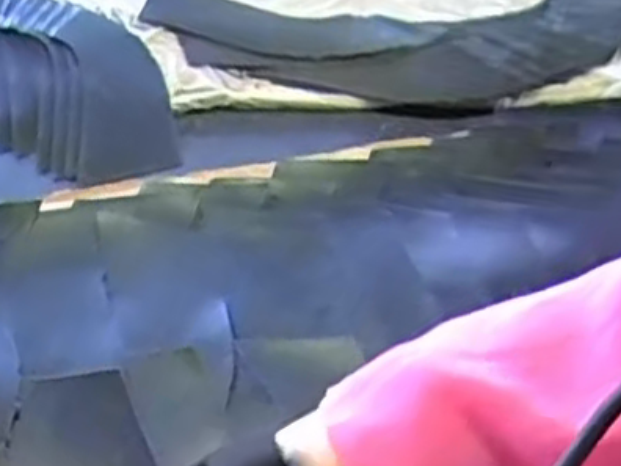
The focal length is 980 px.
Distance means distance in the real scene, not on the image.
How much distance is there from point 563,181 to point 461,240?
78 millimetres

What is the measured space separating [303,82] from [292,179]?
0.099 metres

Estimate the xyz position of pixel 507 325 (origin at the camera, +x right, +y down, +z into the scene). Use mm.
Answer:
(56, 27, 304)

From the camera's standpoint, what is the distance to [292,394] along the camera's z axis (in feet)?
1.308

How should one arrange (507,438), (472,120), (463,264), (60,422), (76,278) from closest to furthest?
(507,438) < (60,422) < (76,278) < (463,264) < (472,120)

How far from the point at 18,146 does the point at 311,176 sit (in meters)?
0.162

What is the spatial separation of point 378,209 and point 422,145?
68 mm

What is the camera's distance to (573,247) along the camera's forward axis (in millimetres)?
503

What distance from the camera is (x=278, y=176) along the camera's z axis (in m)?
0.512

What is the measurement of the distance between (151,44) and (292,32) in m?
0.089

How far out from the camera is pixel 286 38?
2.034 ft

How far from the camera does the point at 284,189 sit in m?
0.508

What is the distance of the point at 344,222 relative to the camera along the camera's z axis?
0.491 m

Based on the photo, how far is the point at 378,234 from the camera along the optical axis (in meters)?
0.489

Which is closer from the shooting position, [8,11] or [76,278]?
[76,278]

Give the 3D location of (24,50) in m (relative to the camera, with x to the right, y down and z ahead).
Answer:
(-0.174, -0.112, 0.582)

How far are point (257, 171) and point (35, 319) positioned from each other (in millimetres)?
154

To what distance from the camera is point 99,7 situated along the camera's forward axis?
2.085 feet

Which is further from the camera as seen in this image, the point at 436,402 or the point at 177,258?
the point at 177,258

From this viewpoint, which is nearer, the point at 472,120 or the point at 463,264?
the point at 463,264

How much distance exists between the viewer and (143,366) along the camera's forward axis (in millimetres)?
403

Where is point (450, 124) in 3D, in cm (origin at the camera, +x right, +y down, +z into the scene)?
(7.7, -6.2, 58.2)

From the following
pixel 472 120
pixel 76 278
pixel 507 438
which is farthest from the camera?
pixel 472 120
